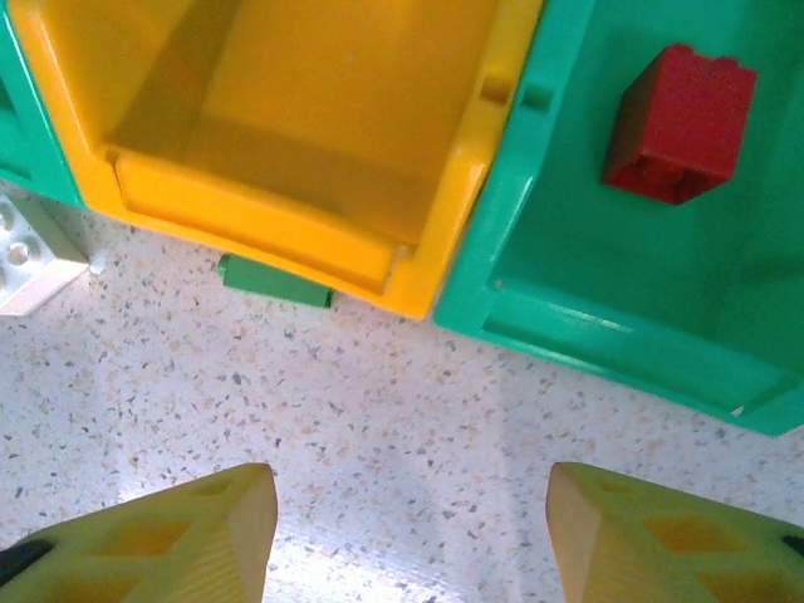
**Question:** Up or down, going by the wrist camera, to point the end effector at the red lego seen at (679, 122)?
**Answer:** In the picture, up.

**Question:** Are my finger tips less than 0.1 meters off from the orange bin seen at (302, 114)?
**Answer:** no

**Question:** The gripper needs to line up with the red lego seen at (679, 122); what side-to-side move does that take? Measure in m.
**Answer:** About 0.087 meters right.

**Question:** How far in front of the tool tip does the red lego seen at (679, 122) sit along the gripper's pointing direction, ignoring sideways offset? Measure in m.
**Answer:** The red lego seen at (679, 122) is 0.100 meters ahead.

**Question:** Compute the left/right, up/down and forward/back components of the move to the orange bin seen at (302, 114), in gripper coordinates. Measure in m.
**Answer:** The fingertips will meet the orange bin seen at (302, 114) after a gripper-frame move of 0.042 meters left, 0.055 meters up and 0.136 meters forward.

